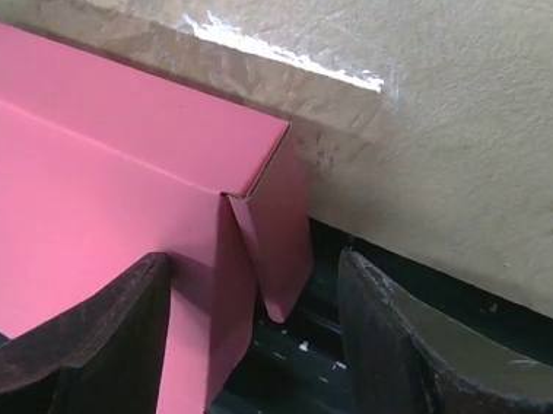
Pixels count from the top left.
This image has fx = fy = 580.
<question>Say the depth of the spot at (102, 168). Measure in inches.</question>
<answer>5.7 inches</answer>
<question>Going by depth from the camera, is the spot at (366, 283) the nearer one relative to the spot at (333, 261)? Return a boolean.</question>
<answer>True</answer>
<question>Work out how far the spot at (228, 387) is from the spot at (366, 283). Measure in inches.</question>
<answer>4.3 inches</answer>
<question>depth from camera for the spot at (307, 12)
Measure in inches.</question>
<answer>6.2 inches</answer>
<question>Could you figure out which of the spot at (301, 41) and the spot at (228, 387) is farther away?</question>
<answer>The spot at (228, 387)</answer>
